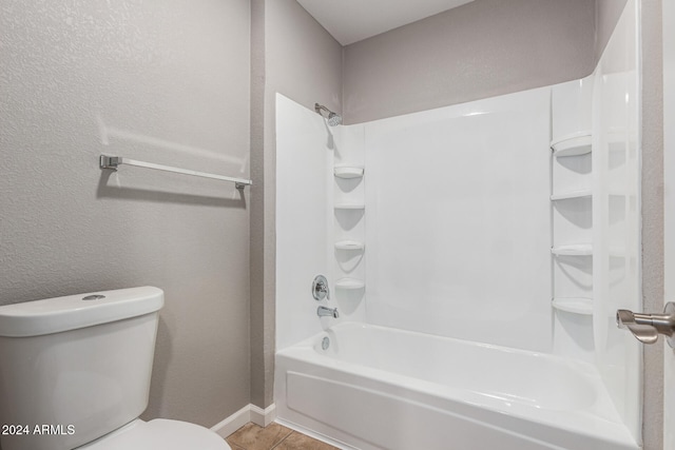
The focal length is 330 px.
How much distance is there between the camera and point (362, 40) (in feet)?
7.97

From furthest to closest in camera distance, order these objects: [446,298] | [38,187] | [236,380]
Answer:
1. [446,298]
2. [236,380]
3. [38,187]

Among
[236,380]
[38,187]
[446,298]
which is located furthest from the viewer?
[446,298]

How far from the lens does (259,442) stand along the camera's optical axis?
5.35 ft

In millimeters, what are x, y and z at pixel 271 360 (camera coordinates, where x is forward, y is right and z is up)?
(1806, -365, -754)

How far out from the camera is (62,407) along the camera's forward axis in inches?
35.7

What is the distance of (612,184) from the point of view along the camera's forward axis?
1.30 metres

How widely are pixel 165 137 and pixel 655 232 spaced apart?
5.82ft

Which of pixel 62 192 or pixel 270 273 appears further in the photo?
pixel 270 273

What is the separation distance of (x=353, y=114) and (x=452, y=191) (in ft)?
3.17

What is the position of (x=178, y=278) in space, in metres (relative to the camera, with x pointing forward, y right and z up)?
(1.46, -0.71, -0.24)

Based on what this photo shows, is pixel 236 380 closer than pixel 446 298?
Yes

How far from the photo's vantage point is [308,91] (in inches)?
83.7

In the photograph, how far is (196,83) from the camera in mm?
1541

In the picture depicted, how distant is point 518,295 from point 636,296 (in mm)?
879

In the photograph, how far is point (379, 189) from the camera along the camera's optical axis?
90.4 inches

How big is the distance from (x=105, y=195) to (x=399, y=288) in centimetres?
172

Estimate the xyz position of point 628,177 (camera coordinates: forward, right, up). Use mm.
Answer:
(1093, 975, 159)

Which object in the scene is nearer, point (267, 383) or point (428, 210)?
point (267, 383)

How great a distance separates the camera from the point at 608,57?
4.54 ft

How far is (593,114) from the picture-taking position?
1.63 meters

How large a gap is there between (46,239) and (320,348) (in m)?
1.45

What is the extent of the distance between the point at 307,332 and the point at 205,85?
150 cm
